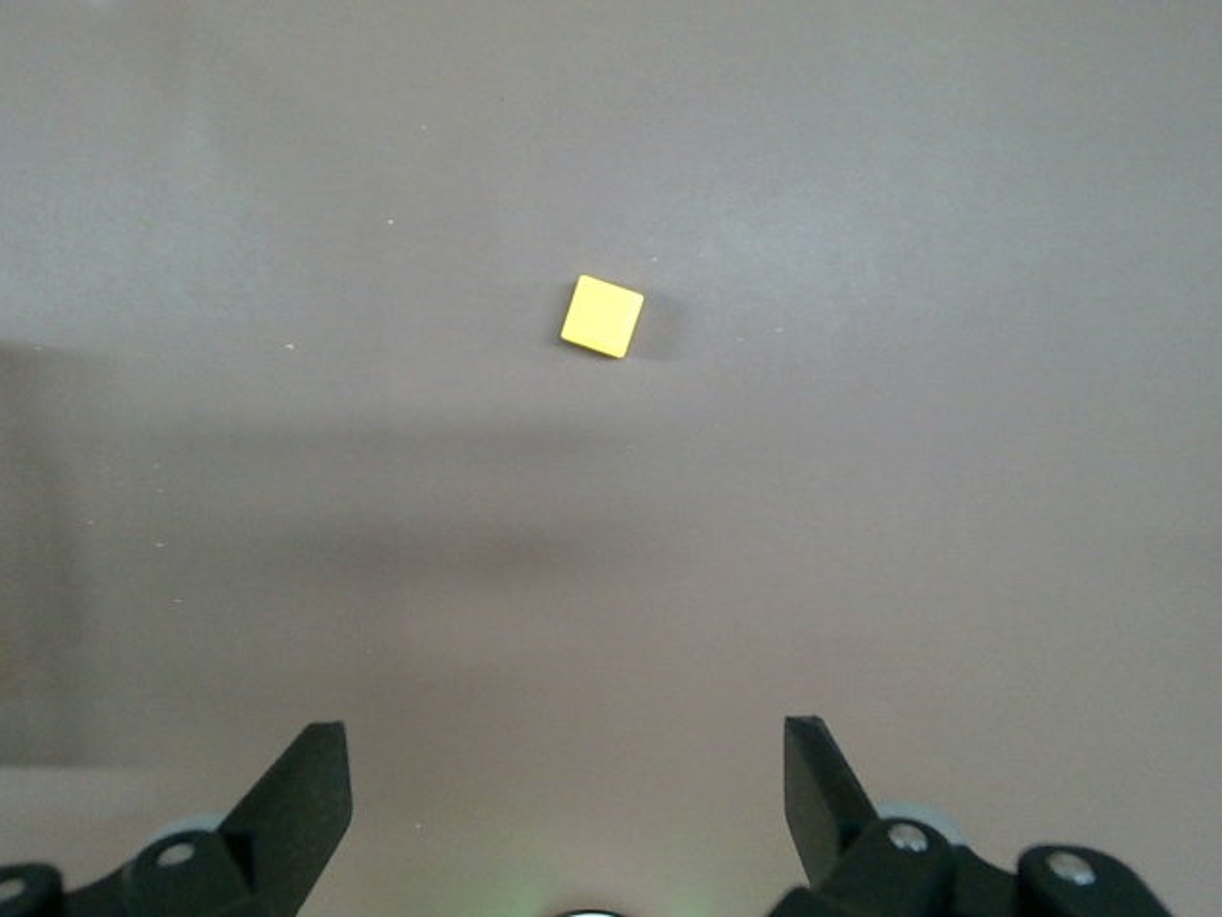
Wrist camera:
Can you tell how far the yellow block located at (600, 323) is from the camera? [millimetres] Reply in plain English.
574 mm.
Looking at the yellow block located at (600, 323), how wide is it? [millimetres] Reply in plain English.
53 mm, roughly.
